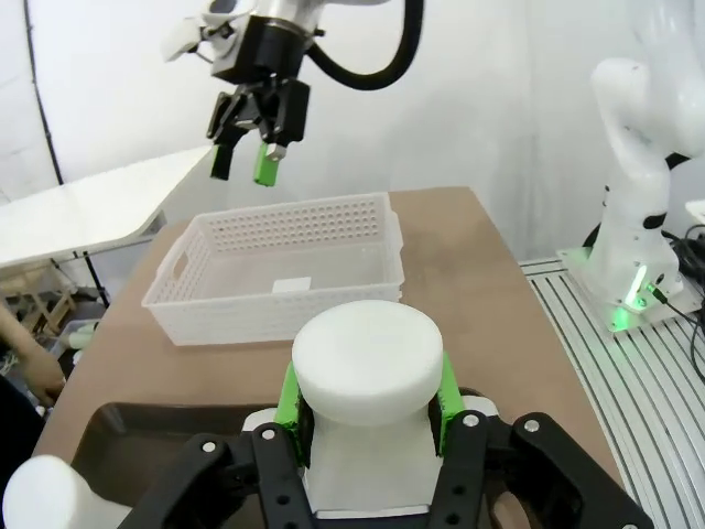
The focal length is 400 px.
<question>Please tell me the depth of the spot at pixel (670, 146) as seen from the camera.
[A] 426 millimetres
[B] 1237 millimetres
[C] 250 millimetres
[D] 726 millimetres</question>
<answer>[A] 426 millimetres</answer>
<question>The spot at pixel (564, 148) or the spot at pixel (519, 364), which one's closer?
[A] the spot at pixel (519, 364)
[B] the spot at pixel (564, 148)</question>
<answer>[A] the spot at pixel (519, 364)</answer>
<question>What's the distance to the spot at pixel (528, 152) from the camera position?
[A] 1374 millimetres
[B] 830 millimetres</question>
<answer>[A] 1374 millimetres</answer>
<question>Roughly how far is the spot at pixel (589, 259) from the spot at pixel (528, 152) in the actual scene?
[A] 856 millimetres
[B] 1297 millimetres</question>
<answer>[A] 856 millimetres</answer>
